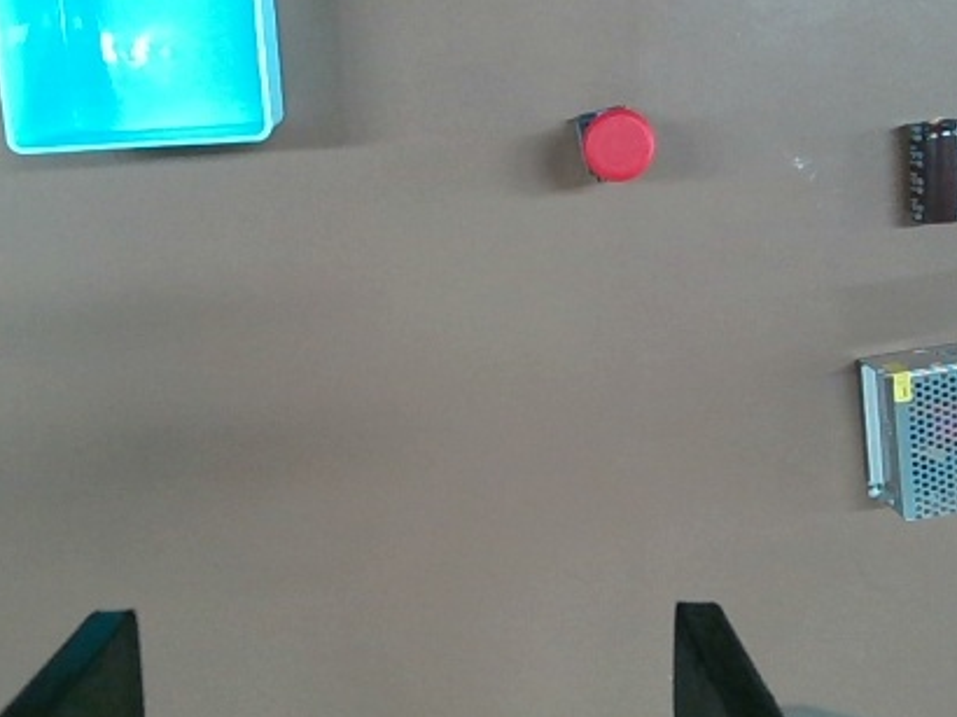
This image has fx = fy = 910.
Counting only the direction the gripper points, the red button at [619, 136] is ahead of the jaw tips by thirty-three centimetres.
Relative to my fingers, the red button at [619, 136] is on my right.
